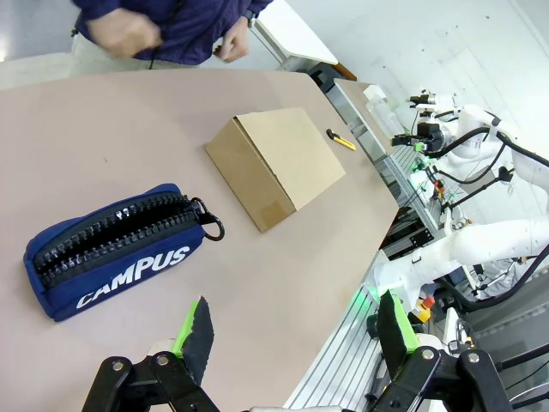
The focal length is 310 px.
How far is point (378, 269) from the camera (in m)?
0.985
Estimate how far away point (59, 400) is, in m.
0.216
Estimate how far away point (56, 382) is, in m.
0.224
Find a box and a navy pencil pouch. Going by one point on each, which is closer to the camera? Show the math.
Box: pixel (273, 158), depth ≈ 49.5 cm
Navy pencil pouch: pixel (92, 257), depth ≈ 23.3 cm
Compare the depths: 23.3 < 49.5
Closer to the camera: navy pencil pouch
